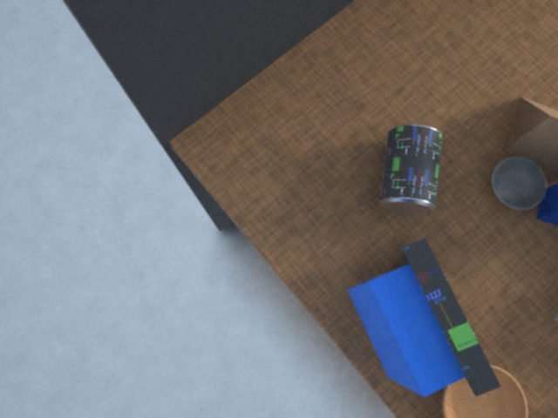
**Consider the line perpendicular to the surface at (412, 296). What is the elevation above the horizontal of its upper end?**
90°

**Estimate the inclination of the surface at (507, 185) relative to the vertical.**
90°

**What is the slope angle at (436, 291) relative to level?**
15°

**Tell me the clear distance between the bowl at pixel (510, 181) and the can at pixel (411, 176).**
0.081m

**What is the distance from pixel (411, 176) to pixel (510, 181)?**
0.177m

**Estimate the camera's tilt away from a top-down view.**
12°

